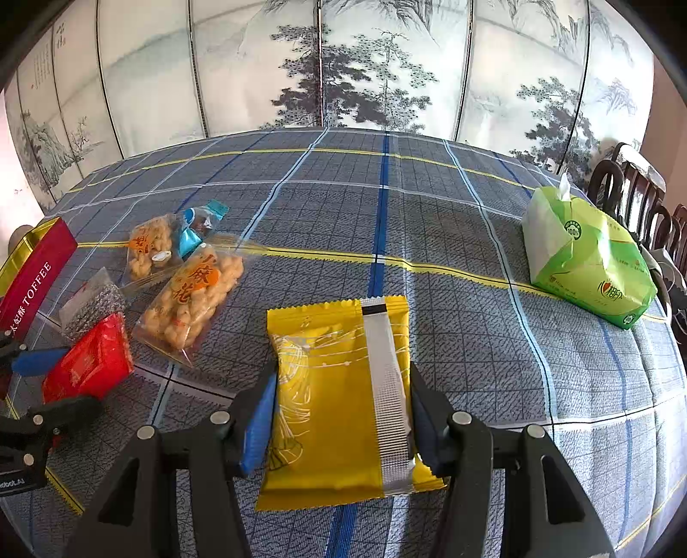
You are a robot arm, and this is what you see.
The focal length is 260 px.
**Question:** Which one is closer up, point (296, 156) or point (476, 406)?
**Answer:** point (476, 406)

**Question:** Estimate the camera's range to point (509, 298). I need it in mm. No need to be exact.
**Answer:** 154

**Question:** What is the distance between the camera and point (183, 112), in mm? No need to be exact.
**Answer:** 720

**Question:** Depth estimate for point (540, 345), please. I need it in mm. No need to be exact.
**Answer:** 129

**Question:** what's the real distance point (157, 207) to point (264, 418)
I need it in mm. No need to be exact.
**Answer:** 280

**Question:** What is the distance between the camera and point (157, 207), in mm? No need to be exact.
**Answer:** 238

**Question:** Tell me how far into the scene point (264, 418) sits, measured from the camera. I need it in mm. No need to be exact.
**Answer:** 83

